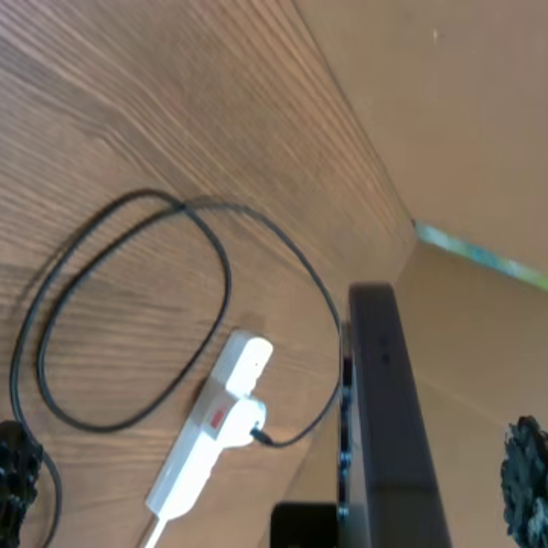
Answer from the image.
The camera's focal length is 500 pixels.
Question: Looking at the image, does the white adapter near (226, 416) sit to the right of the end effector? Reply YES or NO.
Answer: NO

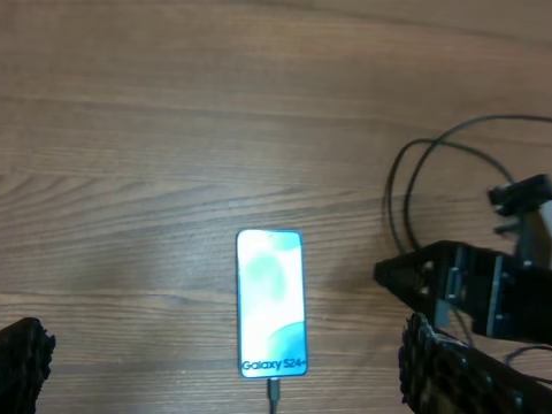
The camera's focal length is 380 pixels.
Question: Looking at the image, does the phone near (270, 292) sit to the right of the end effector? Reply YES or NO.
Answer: YES

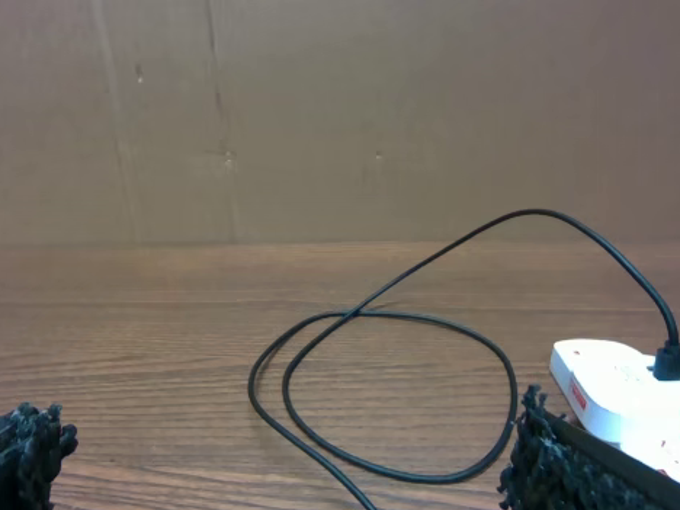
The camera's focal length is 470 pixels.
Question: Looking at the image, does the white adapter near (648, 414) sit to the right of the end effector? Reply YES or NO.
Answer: YES

